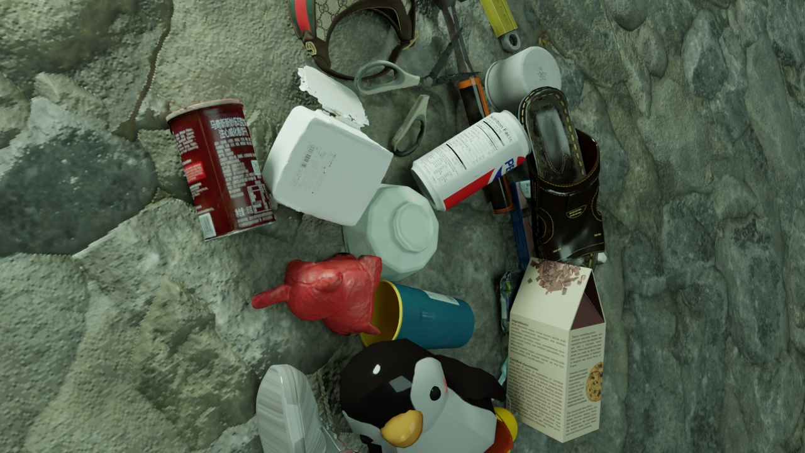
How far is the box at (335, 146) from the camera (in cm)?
61.6
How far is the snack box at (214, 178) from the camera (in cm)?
54.7
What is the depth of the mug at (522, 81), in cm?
80.2
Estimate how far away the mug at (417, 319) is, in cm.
65.7
